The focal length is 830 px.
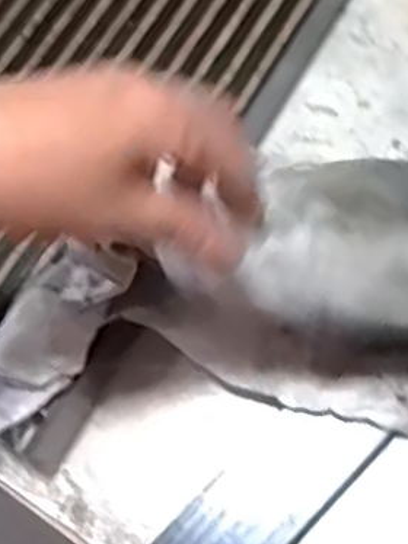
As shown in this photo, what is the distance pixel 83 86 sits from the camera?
282 mm

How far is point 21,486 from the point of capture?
47.0cm

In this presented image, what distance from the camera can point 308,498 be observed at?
44.0 cm

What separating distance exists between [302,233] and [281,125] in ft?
0.610

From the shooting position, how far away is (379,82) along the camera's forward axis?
1.709 feet

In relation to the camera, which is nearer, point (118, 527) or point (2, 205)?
point (2, 205)

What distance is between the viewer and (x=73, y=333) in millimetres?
420

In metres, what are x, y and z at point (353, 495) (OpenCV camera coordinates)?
(0.079, 0.118, 0.443)

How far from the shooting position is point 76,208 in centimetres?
28.1

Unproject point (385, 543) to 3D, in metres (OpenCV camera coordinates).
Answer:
(0.095, 0.141, 0.435)

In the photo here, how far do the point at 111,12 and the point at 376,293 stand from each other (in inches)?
10.29

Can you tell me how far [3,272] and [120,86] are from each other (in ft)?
0.638

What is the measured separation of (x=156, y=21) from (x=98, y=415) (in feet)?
0.773

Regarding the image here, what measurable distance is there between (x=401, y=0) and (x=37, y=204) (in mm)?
360

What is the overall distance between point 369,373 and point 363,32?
0.753 feet

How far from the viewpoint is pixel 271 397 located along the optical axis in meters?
0.441

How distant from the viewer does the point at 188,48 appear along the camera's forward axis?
0.488 meters

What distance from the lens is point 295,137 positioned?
1.700 ft

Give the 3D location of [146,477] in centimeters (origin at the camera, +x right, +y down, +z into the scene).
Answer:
(-3.1, 11.3, 46.7)
